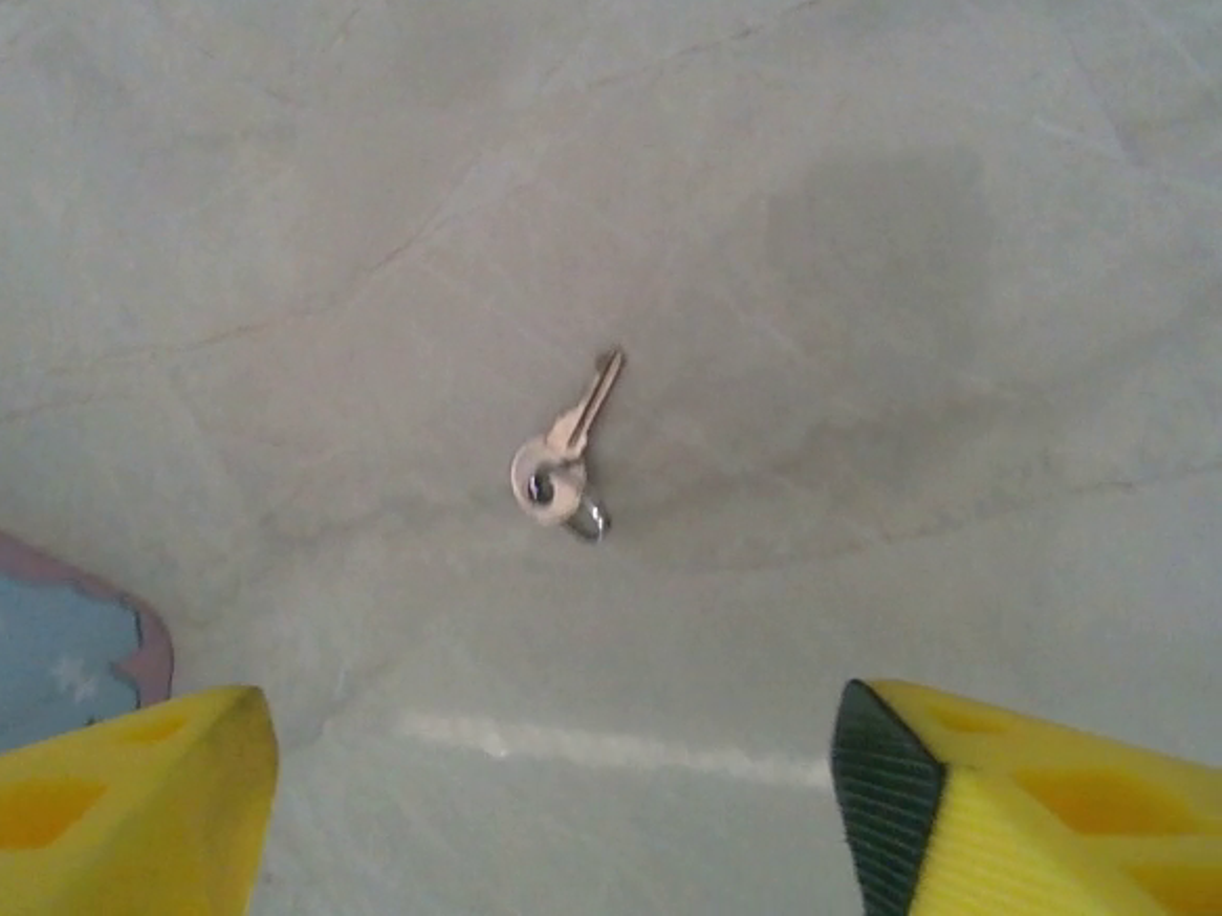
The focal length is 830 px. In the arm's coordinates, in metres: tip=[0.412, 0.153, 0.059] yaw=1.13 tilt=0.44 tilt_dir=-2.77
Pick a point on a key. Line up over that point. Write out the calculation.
Key: at (566, 439)
Where the gripper would land: (641, 587)
Error right in the picture ≈ -0.012 m
Error up in the picture ≈ 0.024 m
Picture right, in the arm's axes = (cos(yaw), sin(yaw)) = (cos(1.13), sin(1.13)) = (0.427, 0.904)
Picture up, in the arm's axes = (-sin(yaw), cos(yaw)) = (-0.904, 0.427)
Move = error right × picture right + error up × picture up = -0.012 × (0.427, 0.904) + 0.024 × (-0.904, 0.427) = (-0.027, -0.001) m
Target = tip + move = (0.412, 0.153) + (-0.027, -0.001) = (0.385, 0.152) m
Distance to move = √((-0.027)² + (-0.001)²) = 0.027 m
Lined up to begin with (within 0.02 m)? 0.027 ≥ 0.02, so no
